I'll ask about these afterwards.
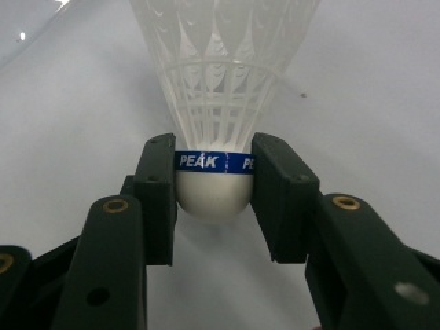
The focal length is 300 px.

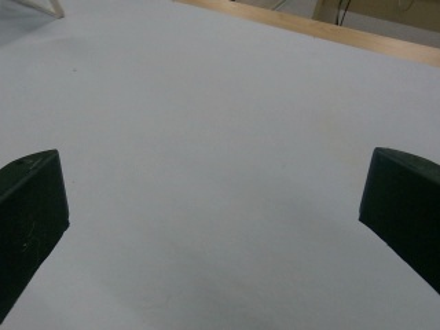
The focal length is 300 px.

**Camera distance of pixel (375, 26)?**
50.7 in.

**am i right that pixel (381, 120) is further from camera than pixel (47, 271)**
Yes.

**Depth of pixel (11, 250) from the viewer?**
2.4 in.

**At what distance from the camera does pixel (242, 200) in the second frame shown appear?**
7.8 in.

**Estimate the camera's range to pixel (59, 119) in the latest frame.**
9.3 in.

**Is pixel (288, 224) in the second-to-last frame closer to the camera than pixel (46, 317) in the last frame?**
Yes.

